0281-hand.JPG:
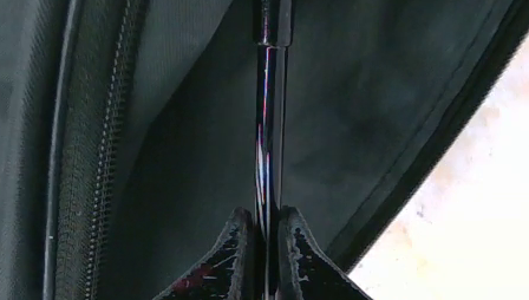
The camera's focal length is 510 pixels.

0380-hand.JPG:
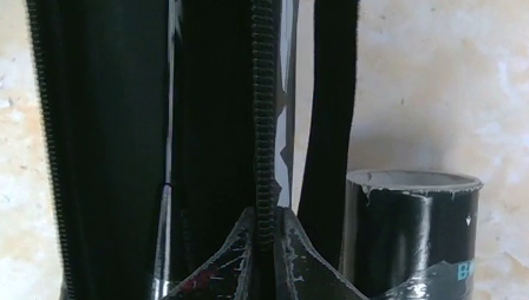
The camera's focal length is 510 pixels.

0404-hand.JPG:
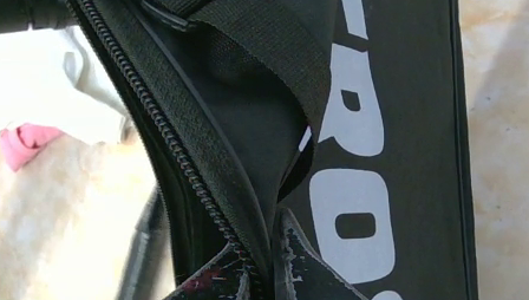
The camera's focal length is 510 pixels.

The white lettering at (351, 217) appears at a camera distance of 0.18 m.
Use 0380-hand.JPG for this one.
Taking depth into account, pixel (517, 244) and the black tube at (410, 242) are 0.11 m apart.
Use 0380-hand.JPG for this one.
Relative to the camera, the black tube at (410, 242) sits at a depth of 0.23 m.
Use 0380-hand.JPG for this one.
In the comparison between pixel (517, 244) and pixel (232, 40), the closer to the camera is pixel (232, 40).
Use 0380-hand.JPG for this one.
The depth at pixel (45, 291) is 0.29 m.
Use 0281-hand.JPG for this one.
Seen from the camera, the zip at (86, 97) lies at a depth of 0.11 m.
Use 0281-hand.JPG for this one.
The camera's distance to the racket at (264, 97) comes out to 0.13 m.
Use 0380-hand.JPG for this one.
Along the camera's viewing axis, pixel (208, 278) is 0.09 m out.
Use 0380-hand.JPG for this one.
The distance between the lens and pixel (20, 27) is 0.28 m.
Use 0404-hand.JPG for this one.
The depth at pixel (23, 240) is 0.56 m.
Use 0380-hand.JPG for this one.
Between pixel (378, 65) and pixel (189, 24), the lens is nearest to pixel (189, 24).
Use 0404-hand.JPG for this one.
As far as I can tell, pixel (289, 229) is 0.12 m from the camera.
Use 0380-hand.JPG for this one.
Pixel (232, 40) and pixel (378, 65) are 0.14 m apart.
